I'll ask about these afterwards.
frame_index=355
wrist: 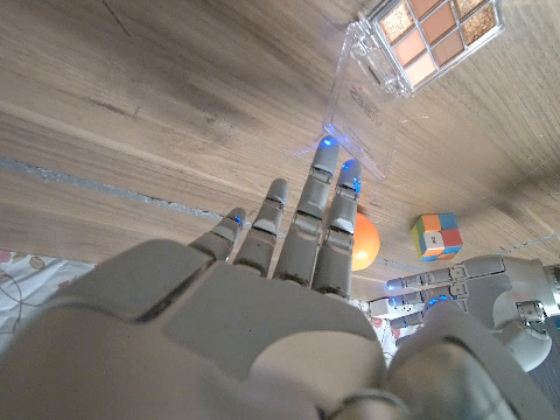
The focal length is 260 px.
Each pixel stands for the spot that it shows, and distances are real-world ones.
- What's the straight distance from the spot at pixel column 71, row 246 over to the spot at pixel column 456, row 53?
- Around 0.553 m.
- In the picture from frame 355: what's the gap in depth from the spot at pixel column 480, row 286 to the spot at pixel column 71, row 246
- 0.144 m more distance.
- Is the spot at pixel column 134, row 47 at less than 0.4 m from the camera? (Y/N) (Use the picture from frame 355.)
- Y.
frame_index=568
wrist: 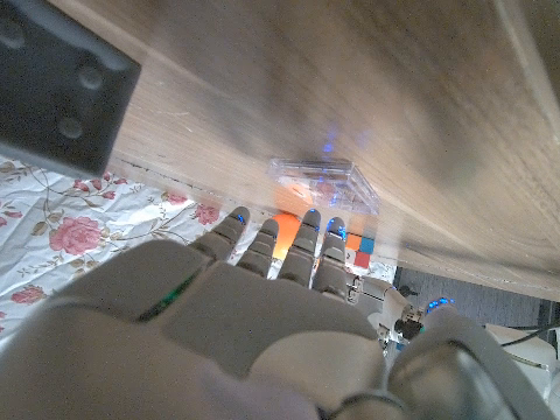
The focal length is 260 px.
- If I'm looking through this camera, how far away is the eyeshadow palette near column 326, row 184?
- Somewhere near 0.197 m.
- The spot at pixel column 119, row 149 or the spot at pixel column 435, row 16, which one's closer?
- The spot at pixel column 435, row 16, it seems.
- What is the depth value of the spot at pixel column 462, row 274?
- The spot at pixel column 462, row 274 sits about 0.559 m away.
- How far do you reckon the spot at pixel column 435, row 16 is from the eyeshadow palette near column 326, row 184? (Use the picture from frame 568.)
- Looks like 0.136 m.
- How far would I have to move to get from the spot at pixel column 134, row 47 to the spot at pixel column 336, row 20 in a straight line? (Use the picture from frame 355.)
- About 0.134 m apart.
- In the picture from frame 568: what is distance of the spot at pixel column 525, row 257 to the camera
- About 0.247 m.
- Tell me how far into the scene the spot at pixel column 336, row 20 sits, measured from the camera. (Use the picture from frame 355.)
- Somewhere near 0.166 m.
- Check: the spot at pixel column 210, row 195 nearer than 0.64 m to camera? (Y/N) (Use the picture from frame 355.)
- Y.
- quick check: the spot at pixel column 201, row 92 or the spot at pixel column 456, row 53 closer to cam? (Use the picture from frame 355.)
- The closer one is the spot at pixel column 456, row 53.
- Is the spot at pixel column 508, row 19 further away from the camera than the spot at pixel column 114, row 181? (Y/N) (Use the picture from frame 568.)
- N.
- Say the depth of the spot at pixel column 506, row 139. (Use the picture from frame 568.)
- I'd say 0.094 m.
